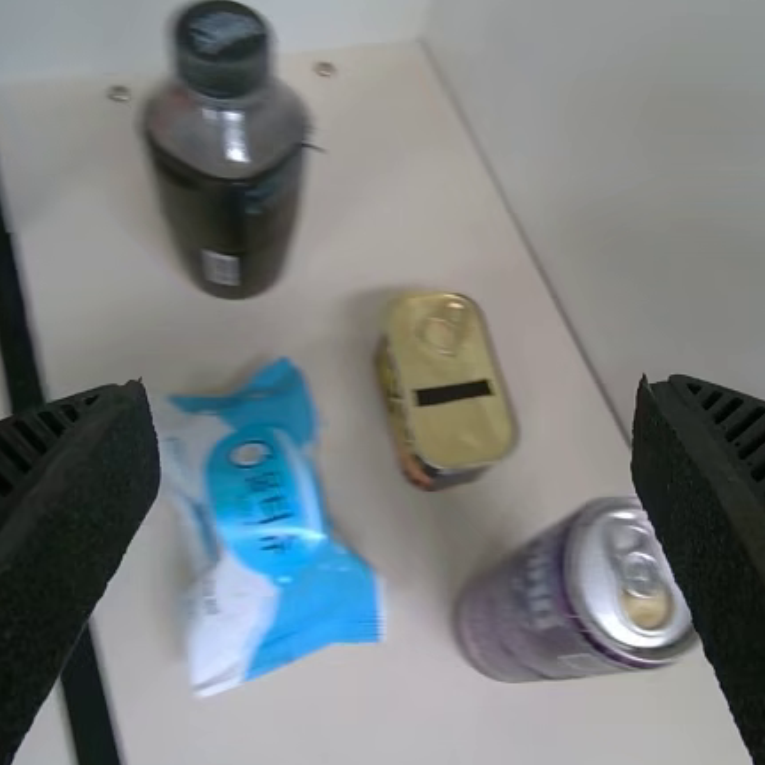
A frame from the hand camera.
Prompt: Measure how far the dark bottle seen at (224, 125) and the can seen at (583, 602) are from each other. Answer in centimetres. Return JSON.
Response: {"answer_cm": 23.8}

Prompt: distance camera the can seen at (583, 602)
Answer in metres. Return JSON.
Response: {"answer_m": 0.226}

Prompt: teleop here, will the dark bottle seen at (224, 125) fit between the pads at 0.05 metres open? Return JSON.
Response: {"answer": false}

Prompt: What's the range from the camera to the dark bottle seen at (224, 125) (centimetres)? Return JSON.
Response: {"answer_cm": 29.7}

